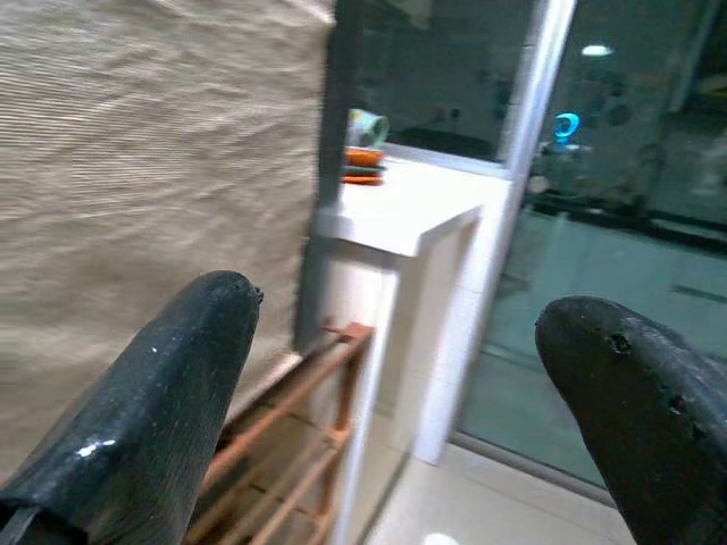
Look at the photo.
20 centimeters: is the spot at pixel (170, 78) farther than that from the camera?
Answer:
Yes
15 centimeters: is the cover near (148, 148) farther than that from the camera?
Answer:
Yes
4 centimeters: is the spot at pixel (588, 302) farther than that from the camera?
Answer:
Yes
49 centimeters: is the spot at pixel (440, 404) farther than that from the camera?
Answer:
Yes
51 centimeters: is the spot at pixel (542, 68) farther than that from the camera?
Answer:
Yes
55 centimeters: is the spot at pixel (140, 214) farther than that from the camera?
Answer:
No
